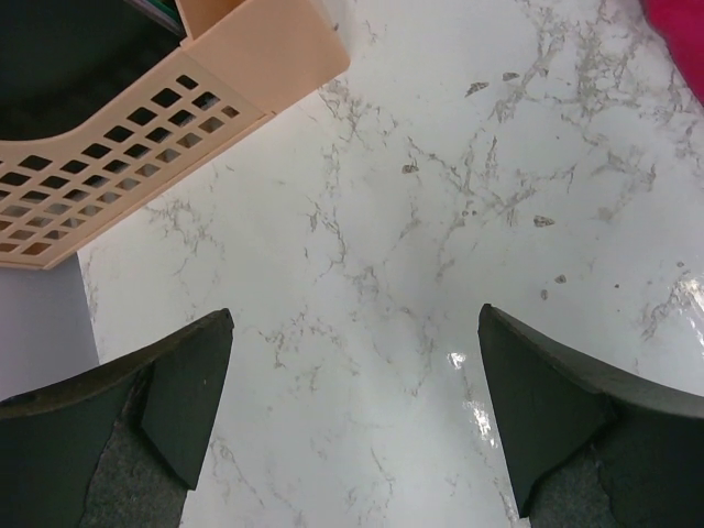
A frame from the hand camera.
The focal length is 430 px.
Question: In this image, how far are the gripper's fingertips from the red cloth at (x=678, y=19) in inches?
Answer: 9.0 in.

